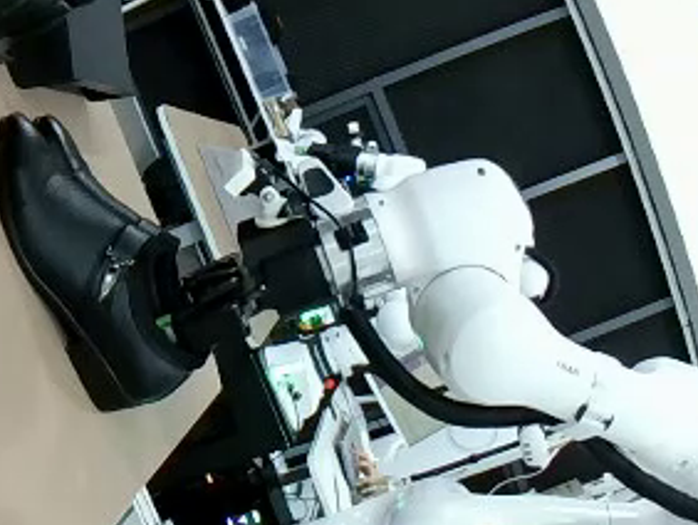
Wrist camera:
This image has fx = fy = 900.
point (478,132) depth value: 190 in
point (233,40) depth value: 187 in
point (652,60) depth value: 173 in
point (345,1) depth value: 192 in
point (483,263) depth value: 28 in
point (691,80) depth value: 172 in
